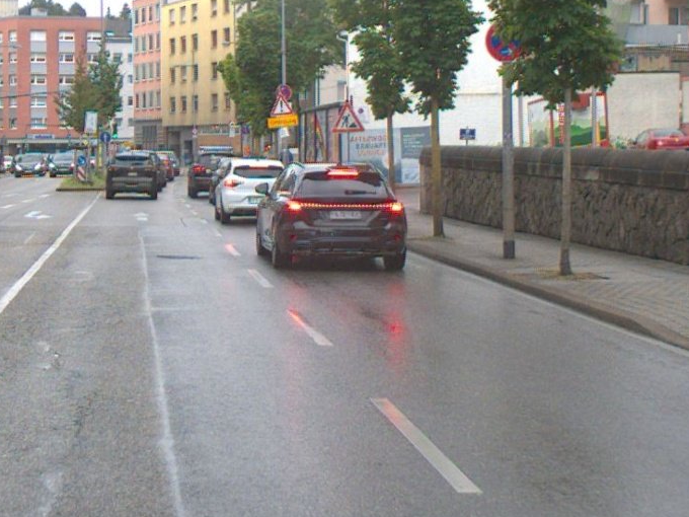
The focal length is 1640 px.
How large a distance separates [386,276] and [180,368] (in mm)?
10183

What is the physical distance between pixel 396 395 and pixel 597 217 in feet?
49.8

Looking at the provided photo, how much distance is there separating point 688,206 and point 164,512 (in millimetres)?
15140

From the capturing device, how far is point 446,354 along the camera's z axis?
1365 cm

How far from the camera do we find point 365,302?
18.3 metres

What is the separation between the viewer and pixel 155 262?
2471cm

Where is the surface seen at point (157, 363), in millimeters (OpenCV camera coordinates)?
(-1447, 773, 12634)

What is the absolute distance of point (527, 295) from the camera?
64.7ft

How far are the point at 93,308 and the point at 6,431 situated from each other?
7379 mm

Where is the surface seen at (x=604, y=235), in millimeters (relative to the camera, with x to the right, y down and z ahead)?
(3931, -345, 25659)

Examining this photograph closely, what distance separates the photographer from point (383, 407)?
10711 millimetres

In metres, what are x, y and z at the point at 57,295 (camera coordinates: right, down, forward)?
(-3.23, 0.40, 18.31)

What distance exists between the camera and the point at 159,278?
2123 centimetres

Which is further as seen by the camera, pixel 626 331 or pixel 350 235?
pixel 350 235

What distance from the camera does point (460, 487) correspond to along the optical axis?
8.16 meters

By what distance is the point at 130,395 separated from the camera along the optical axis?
36.0 ft

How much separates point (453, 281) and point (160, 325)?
23.1ft

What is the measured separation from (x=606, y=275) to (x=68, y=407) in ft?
39.6

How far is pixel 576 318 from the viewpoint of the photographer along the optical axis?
1701 cm
